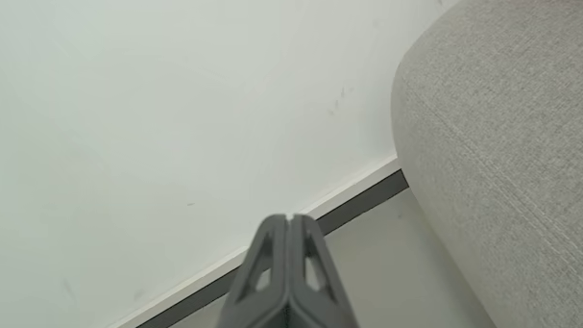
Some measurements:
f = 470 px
Between the spot at pixel <120, 203> and the spot at pixel <472, 318>, the object deeper in the scene is the spot at pixel <120, 203>.
The spot at pixel <441, 175> is at a depth of 34.7 cm.
The spot at pixel <79, 322> lies at roughly 87.2 cm from the camera.
As the crow flies, the spot at pixel <63, 204> to the spot at pixel <120, 203> is 8.7 cm.
The spot at pixel <28, 247> is at a depth of 77.4 cm.
The distance from the camera to the spot at pixel <44, 170> is 71.0 cm.
Looking through the camera, the spot at pixel <63, 204> is about 74.3 cm away.
The actual distance between the spot at pixel <44, 170> and the spot at pixel <472, 318> is close to 64.4 cm.
